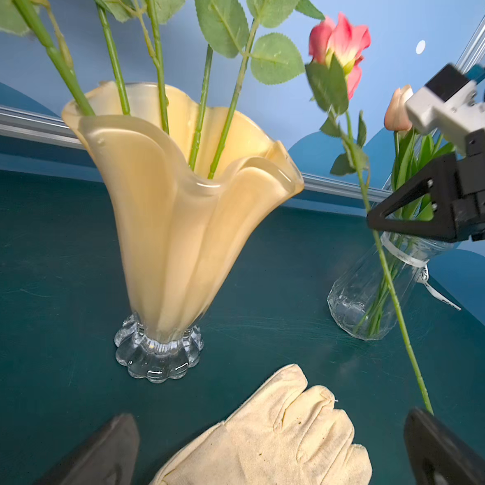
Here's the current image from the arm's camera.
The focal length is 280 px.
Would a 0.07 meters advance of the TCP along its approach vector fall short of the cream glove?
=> yes
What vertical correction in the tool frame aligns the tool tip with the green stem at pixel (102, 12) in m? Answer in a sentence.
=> The up/down move of the end effector in its own frame that lines it up with the green stem at pixel (102, 12) is 0.137 meters up.
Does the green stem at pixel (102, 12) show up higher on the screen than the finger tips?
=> Yes.
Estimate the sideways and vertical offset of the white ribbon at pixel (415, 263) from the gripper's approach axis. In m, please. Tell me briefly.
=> Move the gripper 0.186 meters right and 0.083 meters down.
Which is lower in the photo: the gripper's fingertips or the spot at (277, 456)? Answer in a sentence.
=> In the photo, the spot at (277, 456) appears lower than the gripper's fingertips.
